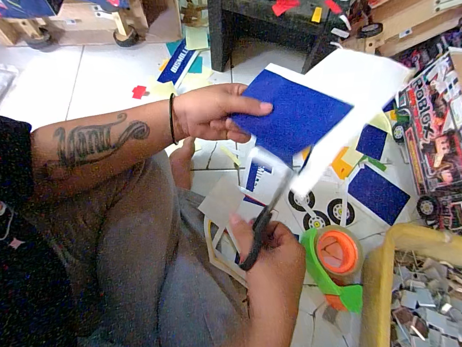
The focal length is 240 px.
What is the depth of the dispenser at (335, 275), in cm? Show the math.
Edges: (328, 225), (348, 311)
True size ≈ 16.3 cm
Size in the image = sqrt((348 - 328)^2 + (311 - 225)^2) = 88 px
Distance = focal length * true size / size in the image = 240 * 16.3 / 88 = 44.5 cm
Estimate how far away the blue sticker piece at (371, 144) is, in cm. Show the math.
Edges: (377, 128), (367, 156)
True size ≈ 7.5 cm
Size in the image = sqrt((377 - 367)^2 + (156 - 128)^2) = 30 px
Distance = focal length * true size / size in the image = 240 * 7.5 / 30 = 60.0 cm
